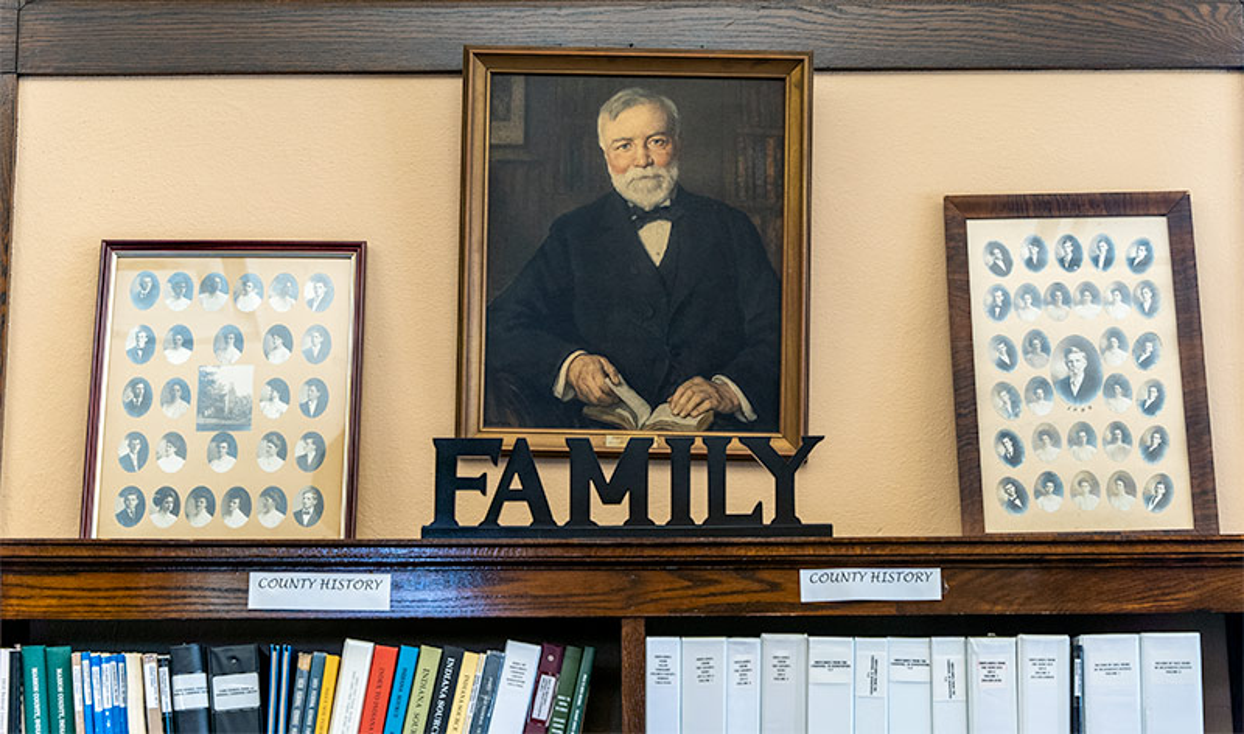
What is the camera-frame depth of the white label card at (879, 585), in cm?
184.7
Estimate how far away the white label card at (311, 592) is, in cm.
183.5
